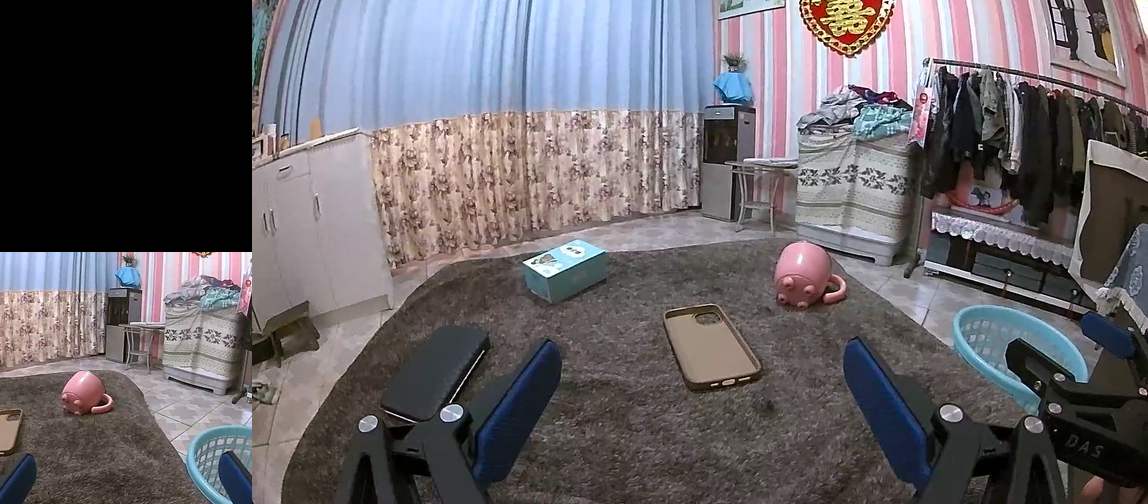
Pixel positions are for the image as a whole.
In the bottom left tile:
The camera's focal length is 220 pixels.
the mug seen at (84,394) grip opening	8.9 centimetres.
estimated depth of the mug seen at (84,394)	42.2 centimetres.
